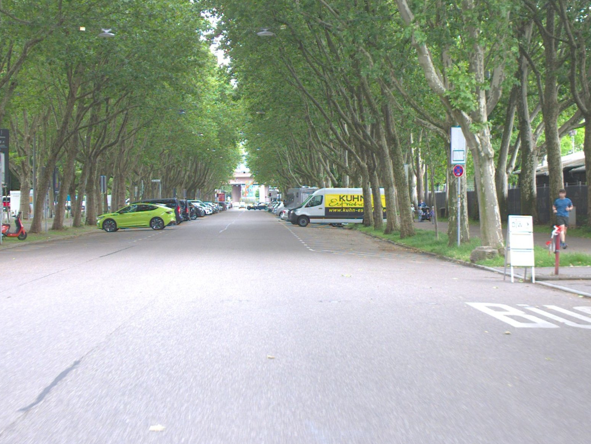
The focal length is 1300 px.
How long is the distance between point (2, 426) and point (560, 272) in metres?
22.8

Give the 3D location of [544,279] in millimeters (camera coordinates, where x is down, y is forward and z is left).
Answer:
(1174, 26587, -5076)

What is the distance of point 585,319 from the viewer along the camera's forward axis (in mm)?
18273

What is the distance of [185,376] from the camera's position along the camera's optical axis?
37.0 feet

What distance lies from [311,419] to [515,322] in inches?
338

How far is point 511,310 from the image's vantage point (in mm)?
19589

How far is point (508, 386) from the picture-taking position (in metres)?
11.0

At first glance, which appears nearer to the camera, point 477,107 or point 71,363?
point 71,363

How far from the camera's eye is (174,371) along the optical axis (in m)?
11.6

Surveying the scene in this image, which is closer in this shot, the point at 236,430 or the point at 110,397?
the point at 236,430

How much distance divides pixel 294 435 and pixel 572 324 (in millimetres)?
9595

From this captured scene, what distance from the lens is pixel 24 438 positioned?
27.4ft

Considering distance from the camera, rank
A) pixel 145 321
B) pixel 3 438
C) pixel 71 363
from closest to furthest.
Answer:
pixel 3 438 < pixel 71 363 < pixel 145 321

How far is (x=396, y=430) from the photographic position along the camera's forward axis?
28.5ft

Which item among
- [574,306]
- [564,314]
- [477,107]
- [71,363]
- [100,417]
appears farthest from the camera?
[477,107]

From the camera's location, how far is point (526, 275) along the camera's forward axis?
28900mm

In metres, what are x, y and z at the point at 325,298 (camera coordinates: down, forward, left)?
(1.21, 20.56, -0.48)

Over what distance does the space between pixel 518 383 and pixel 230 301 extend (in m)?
9.39

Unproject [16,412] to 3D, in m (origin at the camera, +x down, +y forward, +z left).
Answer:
(1.35, 9.27, 1.99)

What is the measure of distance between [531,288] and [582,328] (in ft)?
27.7

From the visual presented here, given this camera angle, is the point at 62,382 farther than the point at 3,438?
Yes

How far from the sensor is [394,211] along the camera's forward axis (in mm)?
74865

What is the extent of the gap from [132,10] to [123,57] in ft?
53.2
